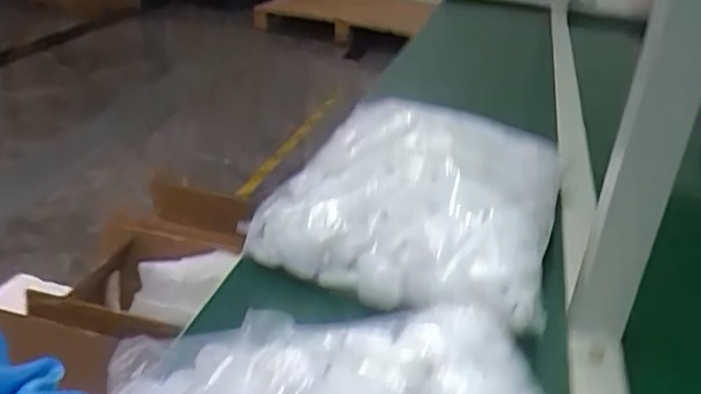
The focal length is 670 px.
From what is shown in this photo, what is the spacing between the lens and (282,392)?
38.5cm

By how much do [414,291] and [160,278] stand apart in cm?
40.9

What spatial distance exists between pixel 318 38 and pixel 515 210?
2128 mm

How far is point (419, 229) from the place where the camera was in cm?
55.3

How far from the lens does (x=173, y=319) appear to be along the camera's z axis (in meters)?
0.859

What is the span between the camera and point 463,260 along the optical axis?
21.27 inches

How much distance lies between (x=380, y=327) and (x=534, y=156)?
0.303 metres

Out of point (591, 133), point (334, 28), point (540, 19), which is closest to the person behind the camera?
point (591, 133)

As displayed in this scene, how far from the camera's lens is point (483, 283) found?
532mm

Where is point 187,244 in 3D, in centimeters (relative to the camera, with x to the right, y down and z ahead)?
(-24.7, 7.3, 101.1)

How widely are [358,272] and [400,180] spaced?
93 mm

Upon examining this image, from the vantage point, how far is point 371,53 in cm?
253.7

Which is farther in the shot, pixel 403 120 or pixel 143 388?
pixel 403 120

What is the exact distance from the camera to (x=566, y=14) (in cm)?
159.4

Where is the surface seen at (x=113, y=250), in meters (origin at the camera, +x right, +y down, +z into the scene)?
(-0.379, 0.085, 1.066)

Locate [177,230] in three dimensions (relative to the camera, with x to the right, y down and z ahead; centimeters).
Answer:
(-27.5, 5.4, 105.8)

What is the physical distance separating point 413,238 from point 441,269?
3.4 cm

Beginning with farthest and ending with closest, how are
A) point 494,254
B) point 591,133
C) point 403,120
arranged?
1. point 591,133
2. point 403,120
3. point 494,254

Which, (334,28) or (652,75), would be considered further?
(334,28)

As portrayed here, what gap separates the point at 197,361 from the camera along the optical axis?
0.475 m

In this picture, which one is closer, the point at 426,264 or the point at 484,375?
the point at 484,375

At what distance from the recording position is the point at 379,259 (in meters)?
0.551

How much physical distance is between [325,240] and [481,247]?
129 mm
